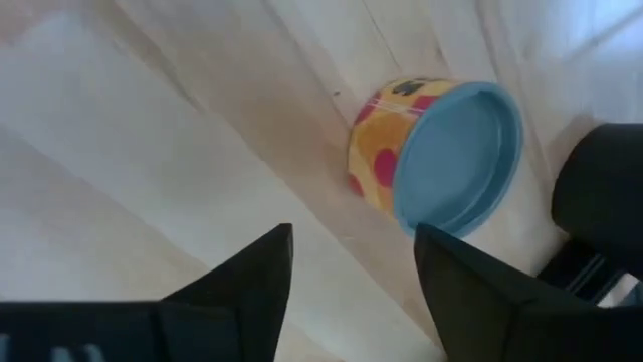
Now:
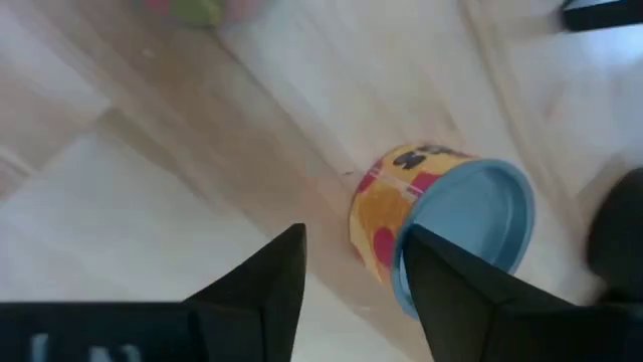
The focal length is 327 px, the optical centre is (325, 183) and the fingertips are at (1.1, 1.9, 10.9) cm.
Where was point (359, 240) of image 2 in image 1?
[358, 168]
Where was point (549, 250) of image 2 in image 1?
[523, 197]
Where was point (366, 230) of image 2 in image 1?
[365, 157]
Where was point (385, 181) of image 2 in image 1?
[385, 107]
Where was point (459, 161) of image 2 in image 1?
[455, 84]
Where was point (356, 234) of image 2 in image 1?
[355, 163]
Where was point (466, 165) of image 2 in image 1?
[462, 87]
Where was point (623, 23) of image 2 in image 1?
out of view
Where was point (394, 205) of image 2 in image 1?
[395, 127]
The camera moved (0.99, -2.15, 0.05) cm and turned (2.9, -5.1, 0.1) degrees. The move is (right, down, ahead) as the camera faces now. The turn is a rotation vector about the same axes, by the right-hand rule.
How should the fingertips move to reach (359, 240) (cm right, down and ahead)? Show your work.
Match in image 1: (358, 168)
Lens distortion: small
Corrected for the turn = (358, 168) rotated by (-2.9, 5.1, -0.1) degrees = (388, 184)
Disparity in y = 184 - 240 = -56 px
Pixels from centre = 184 - 183 = 1 px
Depth = (focal length * move down - pixels from centre * move ahead) / disparity = (327 * (-2.15) - 1 * 0.05) / (-56) = (-703.05 - 0.05) / (-56) = -703.1 / (-56) = 12.6 cm
Right of the camera = (x - centre x) * depth / focal length = (359 - 325) * 12.6 / 327 = 1.3 cm
Down from the camera = (y - centre y) * depth / focal length = (240 - 183) * 12.6 / 327 = 2.2 cm
Offset = (right, down, depth) - fingertips = (1.3, 2.2, 12.6) - (1.1, 1.9, 10.9) = (0.2, 0.3, 1.7) cm
Would closing now pinch that exact spot? maybe
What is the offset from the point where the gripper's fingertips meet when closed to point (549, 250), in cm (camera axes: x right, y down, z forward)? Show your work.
Match in image 1: (523, 197)
Lens distortion: small
Corrected for the turn = (523, 197) rotated by (-2.9, 5.1, -0.1) degrees = (566, 215)
Disparity in y = 215 - 250 = -35 px
Pixels from centre = 215 - 183 = 32 px
Depth = (focal length * move down - pixels from centre * move ahead) / disparity = (327 * (-2.15) - 32 * 0.05) / (-35) = (-703.05 - 1.6) / (-35) = -704.65 / (-35) = 20.1 cm
Right of the camera: about 13.9 cm
Down from the camera: about 4.2 cm
Offset = (right, down, depth) - fingertips = (13.9, 4.2, 20.1) - (1.1, 1.9, 10.9) = (12.8, 2.3, 9.2) cm
Would closing now pinch that exact spot? no
